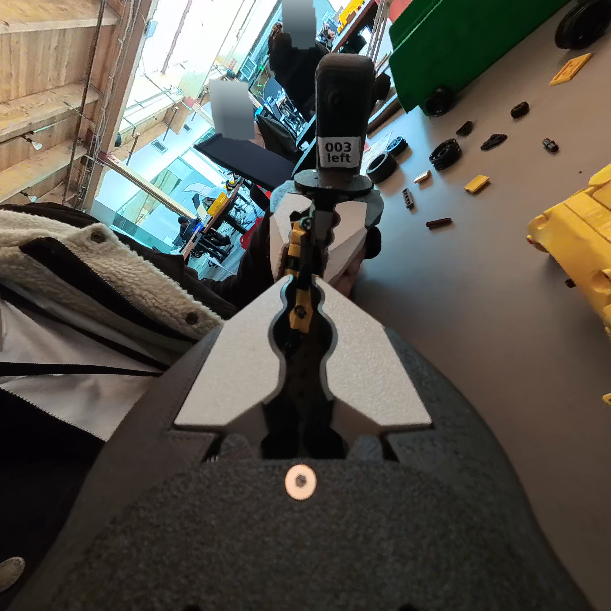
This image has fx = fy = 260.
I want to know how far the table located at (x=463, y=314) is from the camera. around 19.0 cm
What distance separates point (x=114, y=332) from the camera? around 29.7 cm
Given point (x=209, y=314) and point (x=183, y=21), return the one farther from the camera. point (x=183, y=21)
